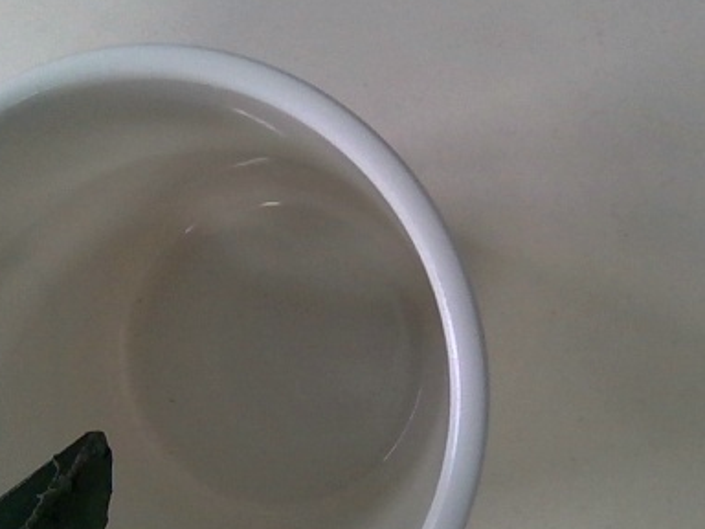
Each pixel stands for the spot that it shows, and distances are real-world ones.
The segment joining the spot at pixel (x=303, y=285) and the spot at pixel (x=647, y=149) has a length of nine centimetres.
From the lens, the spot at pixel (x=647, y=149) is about eighteen centimetres away.
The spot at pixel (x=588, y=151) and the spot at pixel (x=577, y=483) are eight centimetres apart.
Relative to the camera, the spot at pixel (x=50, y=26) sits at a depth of twenty centimetres.
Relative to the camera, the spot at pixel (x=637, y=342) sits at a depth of seventeen centimetres.
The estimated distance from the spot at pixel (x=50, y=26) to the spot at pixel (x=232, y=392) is eleven centimetres.
